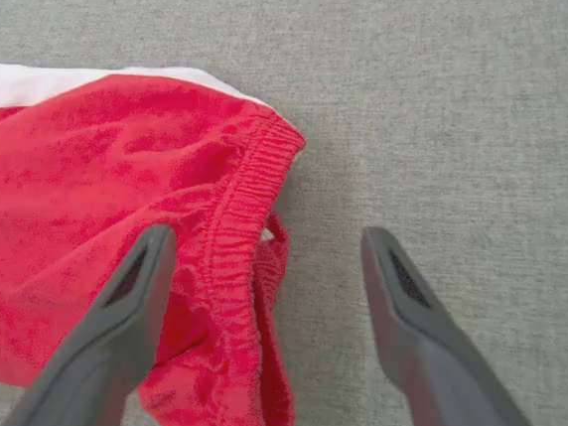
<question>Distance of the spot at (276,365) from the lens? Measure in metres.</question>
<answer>The spot at (276,365) sits about 0.151 m away.</answer>
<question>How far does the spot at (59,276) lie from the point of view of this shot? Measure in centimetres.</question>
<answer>The camera is 16.8 cm from the spot at (59,276).</answer>
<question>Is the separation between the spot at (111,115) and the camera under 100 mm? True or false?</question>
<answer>false</answer>
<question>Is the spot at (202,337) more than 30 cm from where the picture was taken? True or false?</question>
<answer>false</answer>
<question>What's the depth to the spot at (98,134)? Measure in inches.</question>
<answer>Roughly 7.6 in.</answer>
